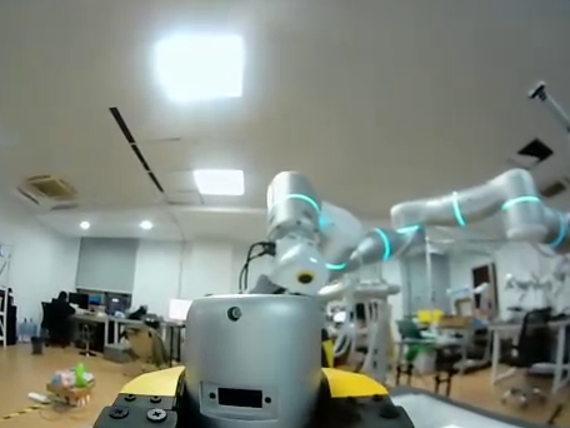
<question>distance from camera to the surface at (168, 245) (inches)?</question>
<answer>188</answer>
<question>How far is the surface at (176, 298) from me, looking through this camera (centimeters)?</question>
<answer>443</answer>
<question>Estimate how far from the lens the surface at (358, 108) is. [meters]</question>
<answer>2.18</answer>
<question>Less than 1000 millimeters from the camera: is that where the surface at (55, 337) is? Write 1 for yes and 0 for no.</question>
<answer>0</answer>
